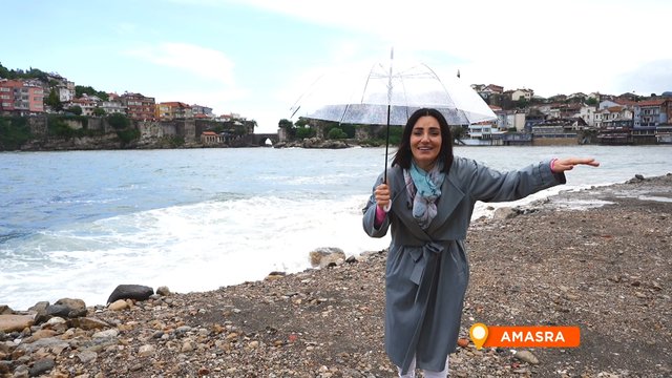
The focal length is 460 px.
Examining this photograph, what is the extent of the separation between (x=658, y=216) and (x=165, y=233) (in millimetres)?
13271

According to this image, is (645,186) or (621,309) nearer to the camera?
(621,309)

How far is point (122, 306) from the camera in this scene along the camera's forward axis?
6.50 metres

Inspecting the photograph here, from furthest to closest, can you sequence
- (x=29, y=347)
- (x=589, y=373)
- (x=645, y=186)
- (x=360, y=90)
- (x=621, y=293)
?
1. (x=645, y=186)
2. (x=621, y=293)
3. (x=29, y=347)
4. (x=589, y=373)
5. (x=360, y=90)

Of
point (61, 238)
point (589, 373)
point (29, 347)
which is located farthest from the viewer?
point (61, 238)

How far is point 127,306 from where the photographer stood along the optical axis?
656 cm

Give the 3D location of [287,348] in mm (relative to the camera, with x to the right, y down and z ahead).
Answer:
(-474, 1544, 4488)

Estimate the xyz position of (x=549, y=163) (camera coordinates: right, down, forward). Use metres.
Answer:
(1.11, -0.13, 2.41)

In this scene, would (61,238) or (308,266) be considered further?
(61,238)

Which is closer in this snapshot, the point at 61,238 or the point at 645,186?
the point at 61,238

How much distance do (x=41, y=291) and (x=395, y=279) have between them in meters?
8.34

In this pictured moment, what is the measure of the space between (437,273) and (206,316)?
3.73 meters

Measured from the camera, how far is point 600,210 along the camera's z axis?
496 inches

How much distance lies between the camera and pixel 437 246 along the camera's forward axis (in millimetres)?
2486

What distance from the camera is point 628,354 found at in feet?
14.0

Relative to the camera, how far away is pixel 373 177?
36.2 metres

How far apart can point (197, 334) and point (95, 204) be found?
67.2ft

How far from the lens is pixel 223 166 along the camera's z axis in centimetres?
5753

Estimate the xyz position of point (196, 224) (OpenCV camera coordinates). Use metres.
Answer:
(-4.71, 1.19, 15.64)

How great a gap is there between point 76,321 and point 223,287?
2.59m

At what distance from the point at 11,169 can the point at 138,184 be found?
2982cm

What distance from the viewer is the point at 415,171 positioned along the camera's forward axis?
8.25 feet

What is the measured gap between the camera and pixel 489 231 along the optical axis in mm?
10266
